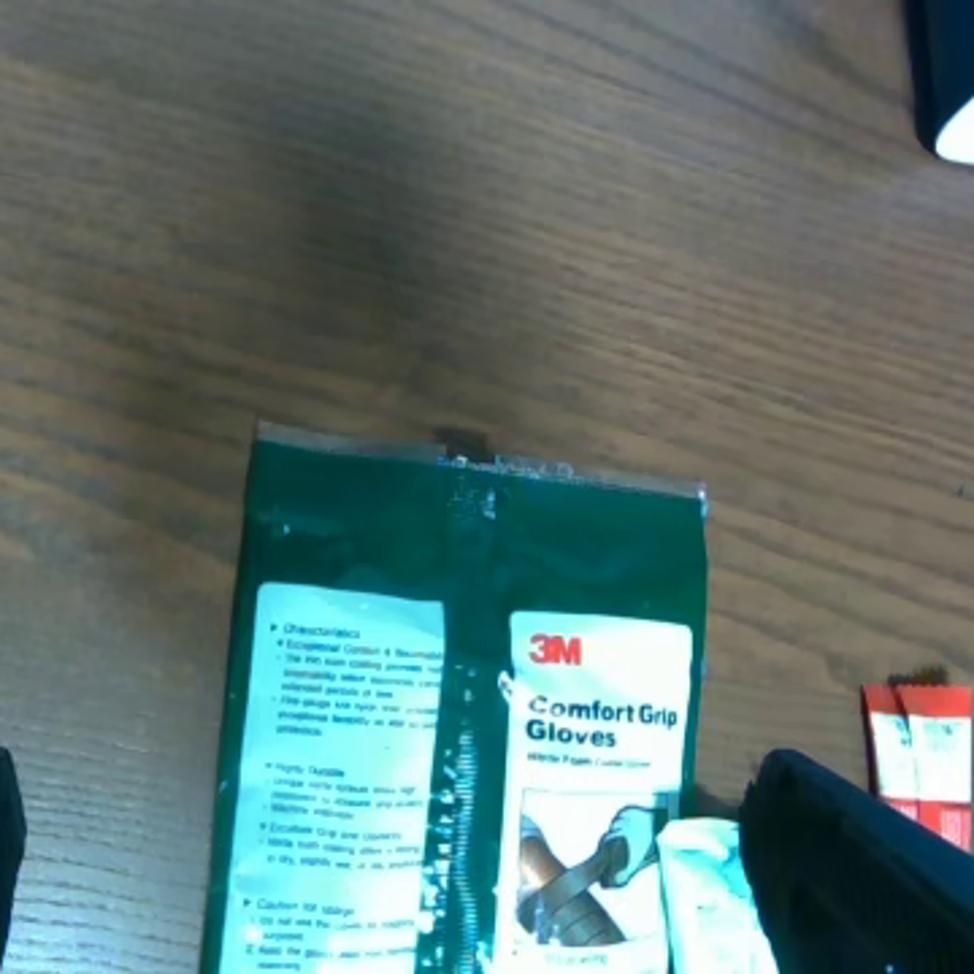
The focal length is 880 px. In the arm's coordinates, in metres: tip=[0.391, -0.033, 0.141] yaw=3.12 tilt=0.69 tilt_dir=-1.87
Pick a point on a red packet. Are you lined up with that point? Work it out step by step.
Red packet: pixel (915, 715)
Where the gripper would land, going straight down: (250, 724)
Error right in the image ≈ 0.207 m
Error up in the image ≈ 0.001 m
Image right, in the arm's axes = (cos(yaw), sin(yaw)) = (cos(3.12), sin(3.12)) = (-1.000, 0.022)
Image up, in the arm's axes = (-sin(yaw), cos(yaw)) = (-0.022, -1.000)
Move = error right · image right + error up · image up = 0.207 · (-1.000, 0.022) + 0.001 · (-0.022, -1.000) = (-0.207, 0.004) m
Goal = tip + move = (0.391, -0.033) + (-0.207, 0.004) = (0.184, -0.029) m
Length of the move = √((-0.207)² + 0.004²) = 0.207 m
Lined up (within 0.02 m)? 0.207 ≥ 0.02, so no
